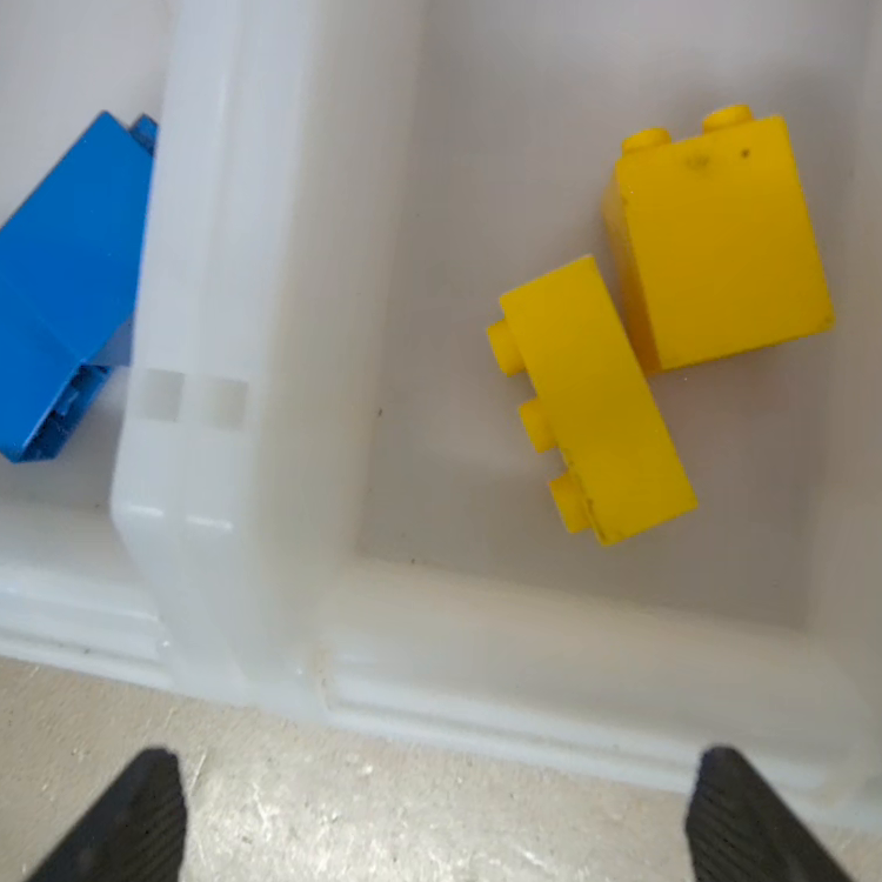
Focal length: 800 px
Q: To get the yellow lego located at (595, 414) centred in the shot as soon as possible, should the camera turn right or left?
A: right
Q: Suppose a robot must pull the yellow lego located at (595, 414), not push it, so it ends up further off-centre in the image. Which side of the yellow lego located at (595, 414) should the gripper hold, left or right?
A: right
